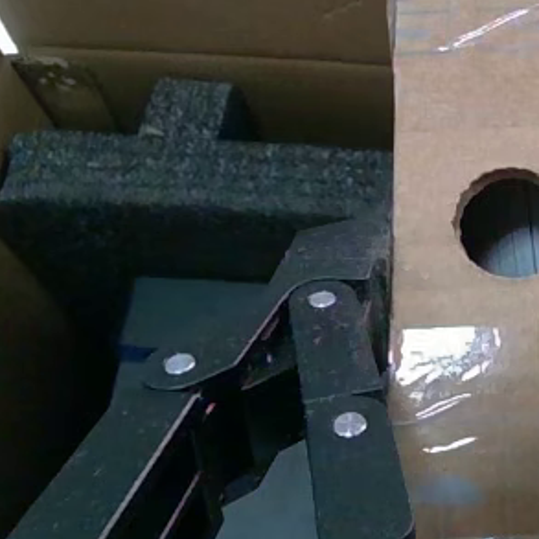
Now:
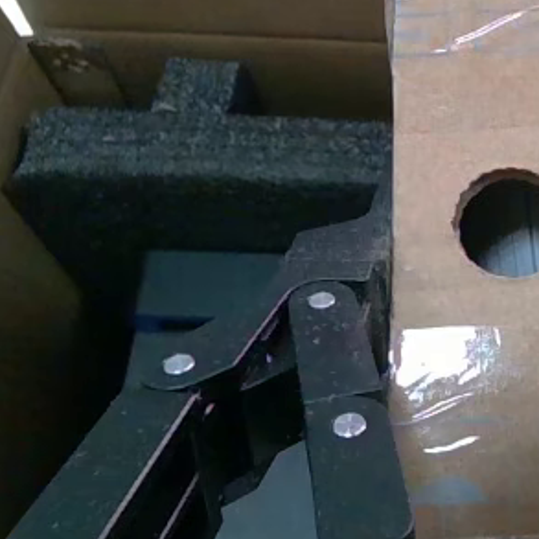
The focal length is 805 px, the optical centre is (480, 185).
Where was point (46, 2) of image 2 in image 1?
[31, 20]
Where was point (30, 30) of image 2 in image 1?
[14, 48]
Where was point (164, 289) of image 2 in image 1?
[152, 316]
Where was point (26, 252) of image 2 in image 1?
[8, 279]
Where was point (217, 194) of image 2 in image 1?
[206, 223]
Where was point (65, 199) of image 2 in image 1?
[47, 226]
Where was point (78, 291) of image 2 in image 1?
[65, 315]
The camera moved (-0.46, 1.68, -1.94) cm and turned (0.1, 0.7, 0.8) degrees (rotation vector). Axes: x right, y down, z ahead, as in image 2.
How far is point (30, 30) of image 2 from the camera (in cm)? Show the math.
Same point in image 1: (14, 48)
Lens distortion: small
Corrected for the turn = (14, 48) rotated by (-0.1, -0.7, -0.8) degrees = (-1, 55)
Shift in x = -1 - 30 = -31 px
Pixels from centre = -1 - 480 = -481 px
Depth = (focal length * move right - pixels from centre * move ahead) / shift = (805 * (-0.46) - (-481) * (-1.94)) / (-31) = (-370.3 - 933.14) / (-31) = -1303.44 / (-31) = 42.0 cm
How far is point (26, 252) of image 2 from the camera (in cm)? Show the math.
Same point in image 1: (8, 279)
Lens distortion: small
Corrected for the turn = (8, 279) rotated by (-0.1, -0.7, -0.8) degrees = (-4, 288)
Shift in y = 288 - 252 = 36 px
Pixels from centre = 288 - 185 = 103 px
Depth = (focal length * move down - pixels from centre * move ahead) / shift = (805 * 1.68 - 103 * (-1.94)) / 36 = (1352.4 - (-199.82)) / 36 = 1552.22 / 36 = 43.1 cm
